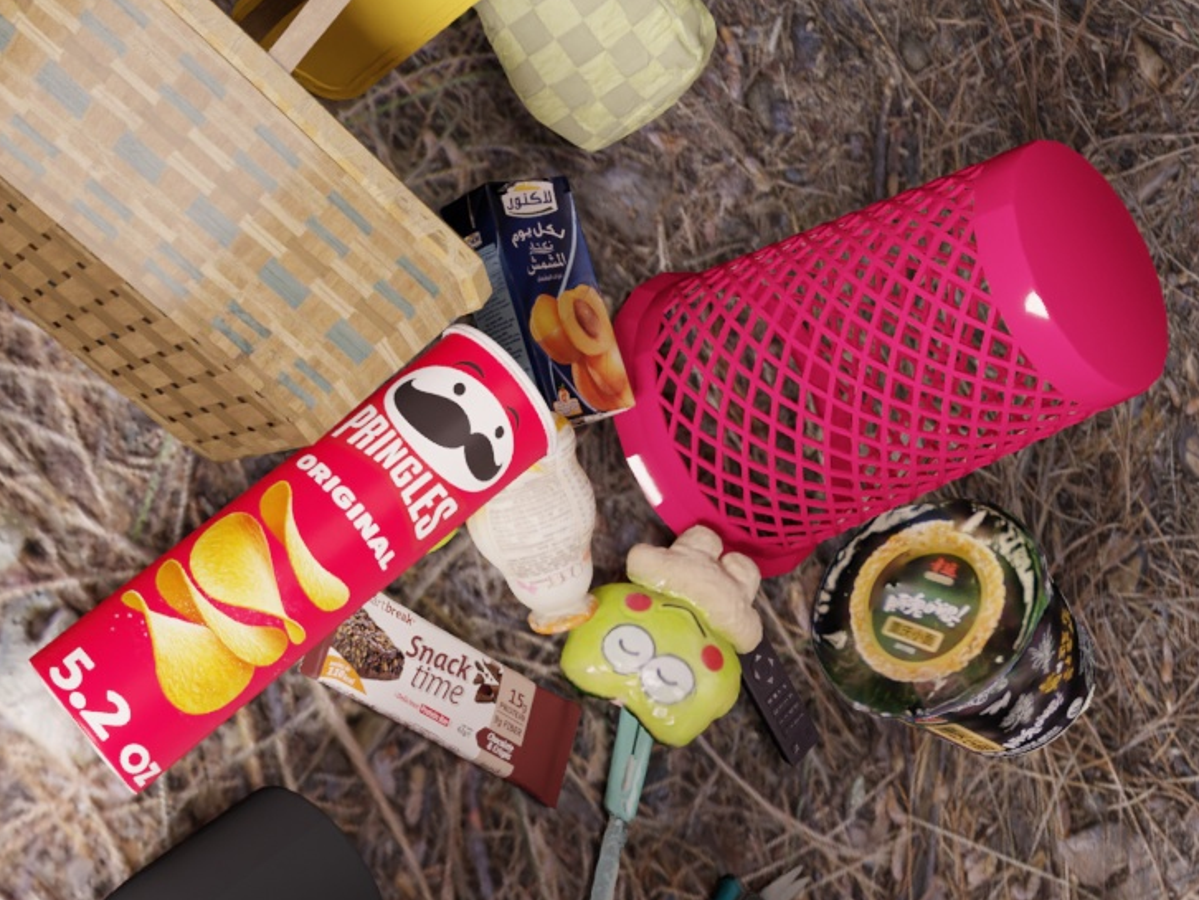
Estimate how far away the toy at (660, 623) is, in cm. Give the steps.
Edge pixels: (710, 529), (594, 696)
Actual size across the line of sight ≈ 10.3 cm
Size in the image = √((710 − 594)² + (696 − 529)²) = 203 px
Focal length ≈ 1520 px
Distance from the camera = focal length × actual size ÷ size in the image = 1520 × 10.3 ÷ 203 = 77.1 cm
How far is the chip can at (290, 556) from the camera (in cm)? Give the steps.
Edge pixels: (80, 729), (517, 366)
Actual size across the line of sight ≈ 22.8 cm
Size in the image = √((517 − 80)² + (729 − 366)²) = 568 px
Distance from the camera = focal length × actual size ÷ size in the image = 1520 × 22.8 ÷ 568 = 61.0 cm
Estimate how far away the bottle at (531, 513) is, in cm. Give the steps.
Edge pixels: (556, 418), (556, 634)
Actual size across the line of sight ≈ 10.5 cm
Size in the image = 634 − 418 = 216 px
Distance from the camera = focal length × actual size ÷ size in the image = 1520 × 10.5 ÷ 216 = 73.9 cm
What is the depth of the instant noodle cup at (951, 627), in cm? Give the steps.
Edge pixels: (814, 641), (1090, 641)
Actual size across the line of sight ≈ 15.9 cm
Size in the image = 1090 − 814 = 276 px
Distance from the camera = focal length × actual size ÷ size in the image = 1520 × 15.9 ÷ 276 = 87.6 cm
